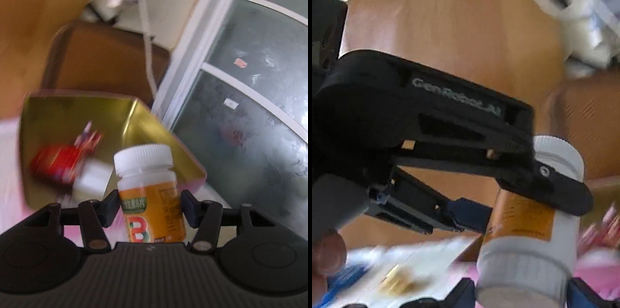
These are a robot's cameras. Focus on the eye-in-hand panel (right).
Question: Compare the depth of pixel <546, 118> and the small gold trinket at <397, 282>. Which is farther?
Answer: Pixel <546, 118>

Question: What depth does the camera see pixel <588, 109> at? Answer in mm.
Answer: Approx. 482 millimeters

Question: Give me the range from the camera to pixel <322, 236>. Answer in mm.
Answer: Approx. 129 millimeters

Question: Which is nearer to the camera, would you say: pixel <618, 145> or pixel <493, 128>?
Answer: Pixel <493, 128>

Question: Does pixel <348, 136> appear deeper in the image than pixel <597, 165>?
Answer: No

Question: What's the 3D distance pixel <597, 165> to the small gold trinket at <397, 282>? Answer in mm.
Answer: Approx. 347 millimeters

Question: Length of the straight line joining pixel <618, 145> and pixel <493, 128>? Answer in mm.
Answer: Approx. 420 millimeters

